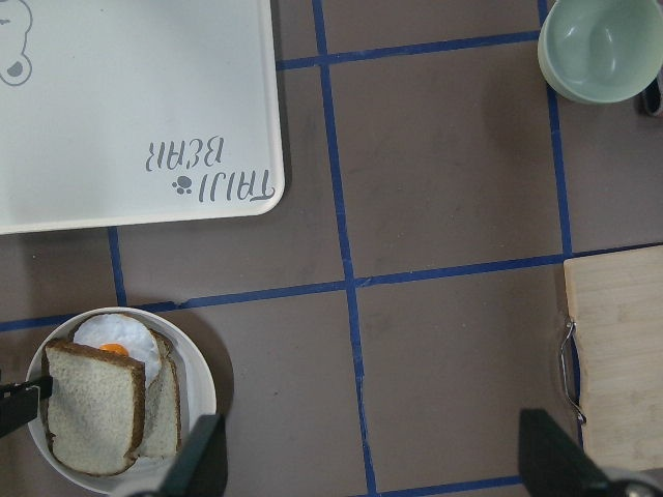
The surface at [270, 401] is at a depth of 20.8 in.
The distance from the camera to the surface at [346, 293] is 20.6 in.
Measured from the camera, the surface at [269, 65] is 19.9 in away.
The vector from the surface at [514, 355] to the surface at [346, 293] has a length of 7.7 in.
Relative to the camera, the surface at [514, 355] sits at a depth of 20.8 in.
